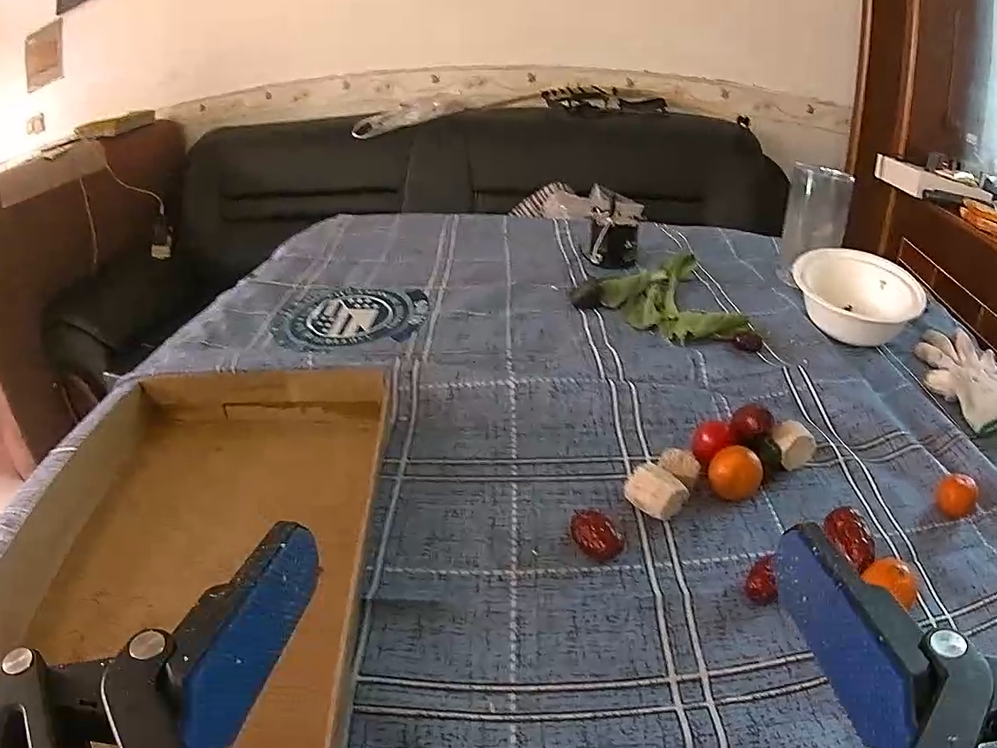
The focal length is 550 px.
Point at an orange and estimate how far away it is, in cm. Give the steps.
Position in the image: (734, 472)
Opposite edges: (715, 493), (755, 453)
Size in the image = sqrt((755 - 715)^2 + (493 - 453)^2) = 57 px
Real size ≈ 3.3 cm
Depth = focal length * real size / size in the image = 550 * 3.3 / 57 = 31.8 cm
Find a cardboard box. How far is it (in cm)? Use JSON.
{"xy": [174, 488], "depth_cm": 28.2}
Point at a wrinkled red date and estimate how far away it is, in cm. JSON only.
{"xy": [592, 531], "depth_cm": 27.2}
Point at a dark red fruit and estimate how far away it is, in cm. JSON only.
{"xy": [847, 531], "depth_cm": 26.0}
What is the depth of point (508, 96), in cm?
147.5
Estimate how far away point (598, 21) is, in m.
1.380
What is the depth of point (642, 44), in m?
1.408
